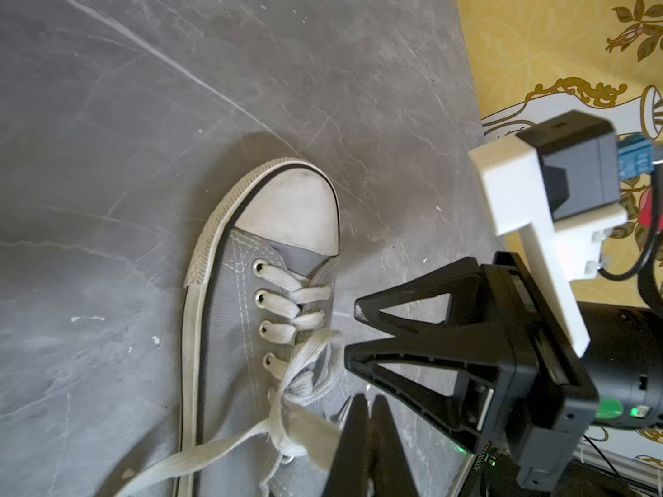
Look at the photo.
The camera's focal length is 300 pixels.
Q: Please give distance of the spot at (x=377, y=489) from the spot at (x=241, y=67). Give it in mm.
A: 233
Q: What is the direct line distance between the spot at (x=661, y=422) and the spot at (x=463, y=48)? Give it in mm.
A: 474
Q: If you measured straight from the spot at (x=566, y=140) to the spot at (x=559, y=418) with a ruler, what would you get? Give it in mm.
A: 96
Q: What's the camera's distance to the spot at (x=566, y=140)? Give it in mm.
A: 94
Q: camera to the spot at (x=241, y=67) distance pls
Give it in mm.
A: 213
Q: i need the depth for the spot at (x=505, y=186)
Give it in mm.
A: 104
